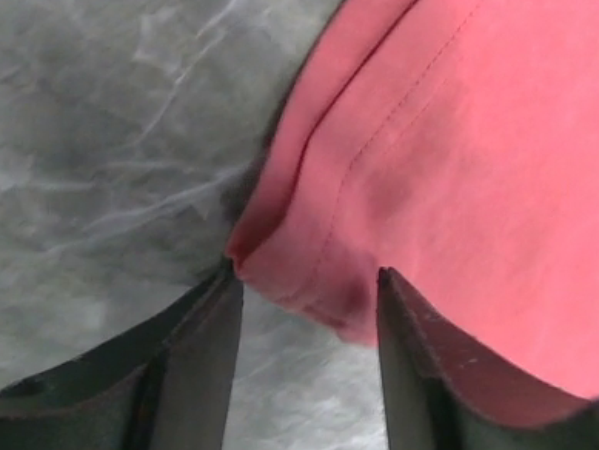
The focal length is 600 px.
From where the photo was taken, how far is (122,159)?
125mm

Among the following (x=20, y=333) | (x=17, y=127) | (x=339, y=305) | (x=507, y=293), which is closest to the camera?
(x=17, y=127)

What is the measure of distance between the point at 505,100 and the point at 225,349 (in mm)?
93

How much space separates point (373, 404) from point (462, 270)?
0.061 meters

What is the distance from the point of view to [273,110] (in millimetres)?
132

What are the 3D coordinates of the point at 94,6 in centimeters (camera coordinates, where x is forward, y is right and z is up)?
(10.7, -3.6, 3.9)

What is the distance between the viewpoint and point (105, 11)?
0.354 feet

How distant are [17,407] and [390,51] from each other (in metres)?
0.102

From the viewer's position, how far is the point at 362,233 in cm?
15.5

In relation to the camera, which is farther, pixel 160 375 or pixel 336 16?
pixel 336 16

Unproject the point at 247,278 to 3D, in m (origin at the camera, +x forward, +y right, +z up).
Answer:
(0.149, -0.013, -0.013)

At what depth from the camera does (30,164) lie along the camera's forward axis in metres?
0.118

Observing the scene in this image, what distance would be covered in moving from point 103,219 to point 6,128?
0.089ft

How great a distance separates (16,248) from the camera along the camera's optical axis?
126 mm

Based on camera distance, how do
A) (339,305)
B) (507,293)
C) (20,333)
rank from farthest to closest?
(507,293), (339,305), (20,333)

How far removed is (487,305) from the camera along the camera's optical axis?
0.633ft

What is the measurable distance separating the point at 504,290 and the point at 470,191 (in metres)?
0.046

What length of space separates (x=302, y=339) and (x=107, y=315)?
0.188 feet

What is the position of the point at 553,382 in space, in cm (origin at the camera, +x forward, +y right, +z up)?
(23.2, 10.0, -6.2)

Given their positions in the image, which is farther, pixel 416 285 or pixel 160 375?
pixel 416 285

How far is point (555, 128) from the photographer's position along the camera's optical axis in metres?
0.164

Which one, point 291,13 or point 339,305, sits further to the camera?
point 339,305

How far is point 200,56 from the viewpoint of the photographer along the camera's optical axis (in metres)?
0.119
